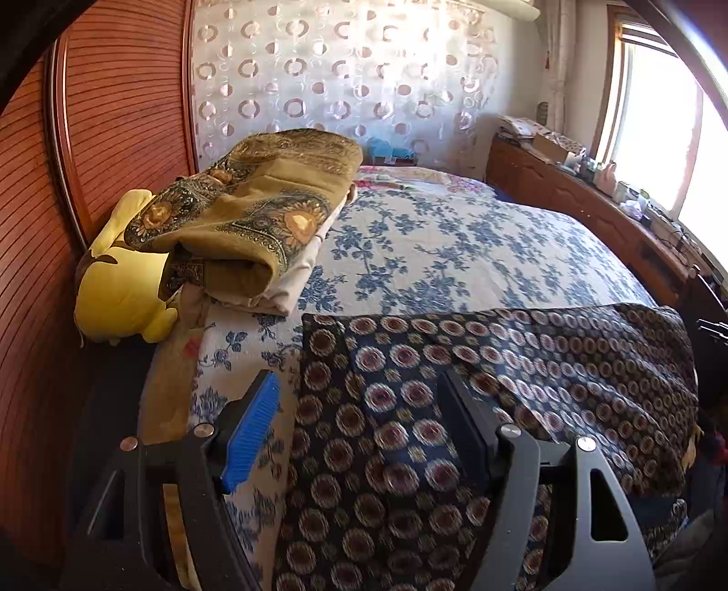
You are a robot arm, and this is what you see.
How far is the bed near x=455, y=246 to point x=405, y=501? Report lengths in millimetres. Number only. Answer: 273
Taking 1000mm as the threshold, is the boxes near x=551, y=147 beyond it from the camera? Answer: Yep
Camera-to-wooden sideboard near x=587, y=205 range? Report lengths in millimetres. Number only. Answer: 1148
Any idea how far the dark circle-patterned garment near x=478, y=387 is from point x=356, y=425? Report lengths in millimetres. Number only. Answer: 75
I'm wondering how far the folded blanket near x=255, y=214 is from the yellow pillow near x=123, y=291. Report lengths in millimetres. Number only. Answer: 367
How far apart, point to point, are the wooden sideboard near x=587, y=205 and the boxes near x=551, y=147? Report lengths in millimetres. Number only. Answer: 563
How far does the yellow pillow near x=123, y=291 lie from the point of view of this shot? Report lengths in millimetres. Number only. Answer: 361
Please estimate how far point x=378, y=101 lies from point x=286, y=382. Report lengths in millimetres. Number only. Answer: 2135
